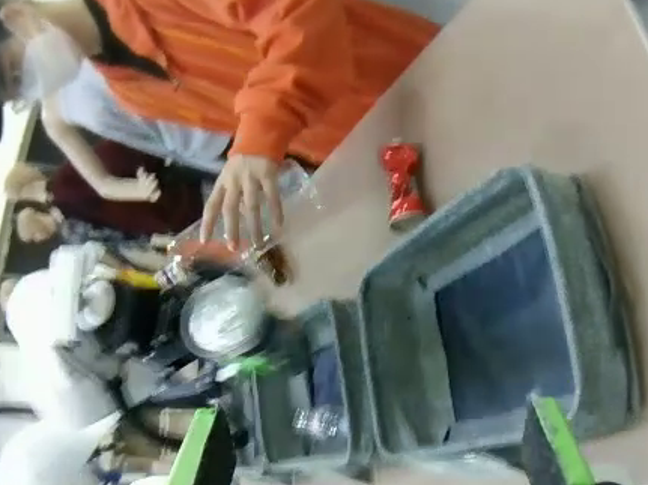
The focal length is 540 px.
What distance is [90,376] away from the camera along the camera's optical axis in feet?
1.569

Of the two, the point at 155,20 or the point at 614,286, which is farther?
the point at 155,20

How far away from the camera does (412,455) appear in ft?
1.649

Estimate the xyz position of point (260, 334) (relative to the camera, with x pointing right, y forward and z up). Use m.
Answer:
(-0.050, 0.426, -0.072)

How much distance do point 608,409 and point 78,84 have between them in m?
1.366

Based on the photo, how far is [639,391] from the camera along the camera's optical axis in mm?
371

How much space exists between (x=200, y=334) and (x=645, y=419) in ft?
1.196

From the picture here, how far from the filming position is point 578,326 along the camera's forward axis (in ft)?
1.159

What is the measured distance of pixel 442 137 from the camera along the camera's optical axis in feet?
2.203

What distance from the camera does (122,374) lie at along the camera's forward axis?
48.2 cm

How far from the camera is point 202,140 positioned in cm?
146.8

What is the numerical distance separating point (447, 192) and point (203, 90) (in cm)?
48.1

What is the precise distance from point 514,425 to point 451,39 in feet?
1.607

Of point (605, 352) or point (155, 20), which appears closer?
point (605, 352)

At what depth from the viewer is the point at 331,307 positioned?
0.681m

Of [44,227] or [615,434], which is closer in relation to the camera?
[615,434]

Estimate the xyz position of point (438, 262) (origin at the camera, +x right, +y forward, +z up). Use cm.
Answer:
(12.8, 60.4, -2.2)

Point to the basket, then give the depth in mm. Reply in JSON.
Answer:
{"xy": [588, 307], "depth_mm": 369}

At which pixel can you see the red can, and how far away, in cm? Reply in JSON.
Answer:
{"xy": [400, 183], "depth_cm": 68.0}
